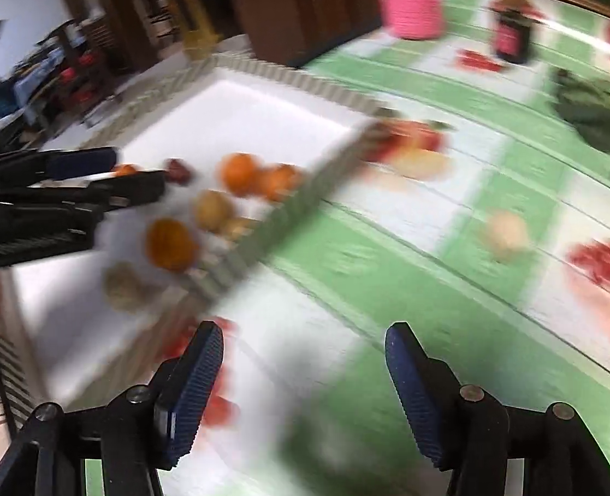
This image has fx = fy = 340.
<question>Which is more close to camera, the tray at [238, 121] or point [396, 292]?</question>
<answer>Point [396, 292] is closer to the camera.</answer>
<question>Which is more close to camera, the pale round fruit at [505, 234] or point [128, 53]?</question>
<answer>The pale round fruit at [505, 234] is closer to the camera.</answer>
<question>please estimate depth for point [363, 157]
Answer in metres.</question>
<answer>It's 0.231 m away.</answer>
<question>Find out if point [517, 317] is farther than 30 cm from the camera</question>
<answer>Nope</answer>
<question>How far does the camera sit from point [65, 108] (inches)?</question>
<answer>Looks like 110.5 in.</answer>
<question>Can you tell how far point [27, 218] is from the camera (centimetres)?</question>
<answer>Somewhere near 9.8 cm.</answer>
